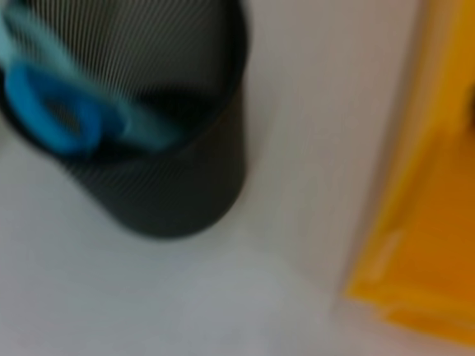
<question>Hit the scissors from its left side, as seen in the image: would it move toward the picture's middle?
a: yes
b: no</question>
<answer>a</answer>
<question>To tow the scissor handle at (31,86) toward the nearer side edge of the picture, do you pull it right?
a: yes
b: no</question>
<answer>b</answer>
